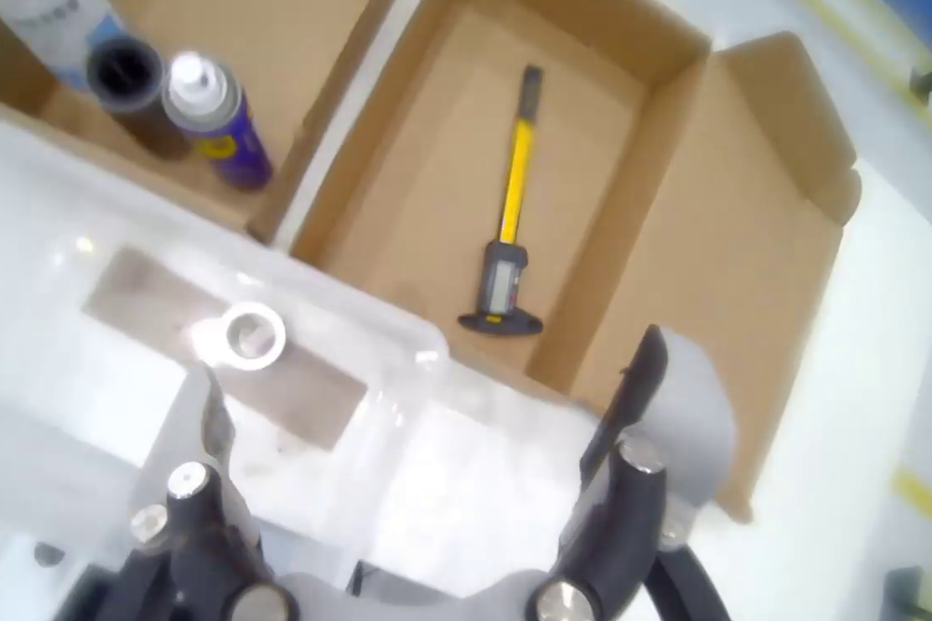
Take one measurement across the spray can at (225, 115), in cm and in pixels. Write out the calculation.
Physical size ≈ 3.9 cm
Endpoints: (193, 143), (245, 99)
Apparent size = √((245 - 193)² + (143 - 99)²) = 68 px
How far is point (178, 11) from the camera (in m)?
0.304
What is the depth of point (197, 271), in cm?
30.7
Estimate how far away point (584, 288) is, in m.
0.324
